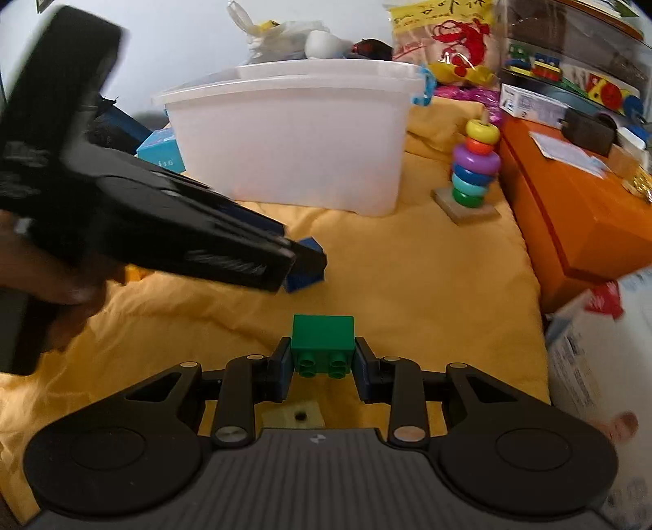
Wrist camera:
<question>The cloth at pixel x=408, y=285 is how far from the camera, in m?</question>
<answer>Approximately 0.222 meters.</answer>
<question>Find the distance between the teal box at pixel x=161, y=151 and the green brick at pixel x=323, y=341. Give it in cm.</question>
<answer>It comes to 38.2 centimeters.</answer>
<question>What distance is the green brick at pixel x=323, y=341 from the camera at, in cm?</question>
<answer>That's 12.8 centimeters.</answer>
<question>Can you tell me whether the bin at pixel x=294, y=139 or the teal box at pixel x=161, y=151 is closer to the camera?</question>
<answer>The bin, it seems.</answer>
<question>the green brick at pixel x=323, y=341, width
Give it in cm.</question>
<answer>That'd be about 2.7 centimeters.</answer>
